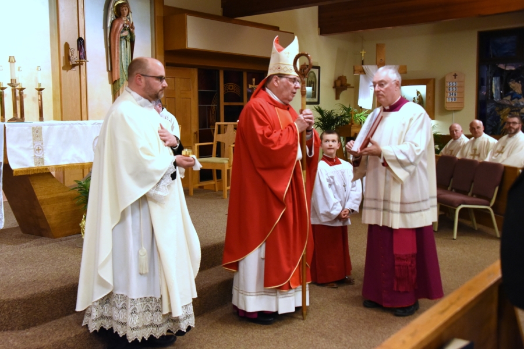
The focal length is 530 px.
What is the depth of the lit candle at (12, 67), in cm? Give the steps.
Edges: (11, 55), (14, 82)
True span ≈ 24.8 cm
Span in pixels = √((14 − 11)² + (82 − 55)²) = 27 px
Distance from the camera = focal length × true span ÷ span in pixels = 530 × 24.8 ÷ 27 = 486.8 cm
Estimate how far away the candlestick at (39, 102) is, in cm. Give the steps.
Edges: (39, 83), (43, 120)
True span ≈ 38.1 cm
Span in pixels = √((43 − 39)² + (120 − 83)²) = 37 px
Distance from the camera = focal length × true span ÷ span in pixels = 530 × 38.1 ÷ 37 = 545.8 cm
